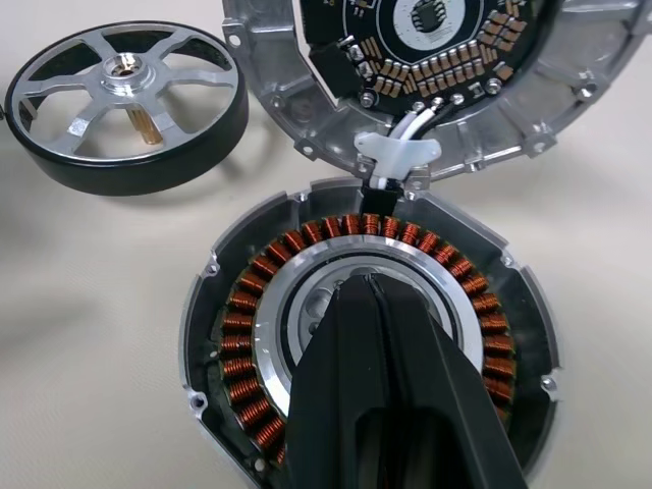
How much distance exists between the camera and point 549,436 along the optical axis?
92 mm

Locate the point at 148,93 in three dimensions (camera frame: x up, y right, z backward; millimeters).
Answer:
(52, -60, -139)

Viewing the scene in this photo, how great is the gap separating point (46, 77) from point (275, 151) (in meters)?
0.089

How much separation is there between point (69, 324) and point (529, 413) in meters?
0.140

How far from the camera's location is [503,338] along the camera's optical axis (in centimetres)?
10.8

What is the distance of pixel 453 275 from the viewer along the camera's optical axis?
116 mm

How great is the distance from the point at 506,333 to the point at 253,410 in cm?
7.0

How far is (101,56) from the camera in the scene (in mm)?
150

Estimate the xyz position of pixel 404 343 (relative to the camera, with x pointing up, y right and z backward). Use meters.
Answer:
(-0.016, 0.014, -0.066)

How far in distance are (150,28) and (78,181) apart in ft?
0.249

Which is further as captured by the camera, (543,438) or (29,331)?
(29,331)

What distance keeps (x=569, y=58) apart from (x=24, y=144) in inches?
6.15

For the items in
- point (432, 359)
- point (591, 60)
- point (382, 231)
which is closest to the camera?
point (432, 359)

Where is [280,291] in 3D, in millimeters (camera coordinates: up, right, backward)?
(-13, -11, -112)

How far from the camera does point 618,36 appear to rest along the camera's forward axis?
0.279 feet

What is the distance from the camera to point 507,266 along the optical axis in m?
0.113

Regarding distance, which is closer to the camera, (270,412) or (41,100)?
(270,412)

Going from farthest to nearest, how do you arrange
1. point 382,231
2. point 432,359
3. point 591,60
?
point 382,231
point 591,60
point 432,359

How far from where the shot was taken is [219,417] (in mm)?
96

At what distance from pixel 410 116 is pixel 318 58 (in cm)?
2.8

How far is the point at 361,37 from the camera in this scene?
0.095m

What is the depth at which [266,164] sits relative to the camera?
0.560 feet

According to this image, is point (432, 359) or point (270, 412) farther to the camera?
point (270, 412)
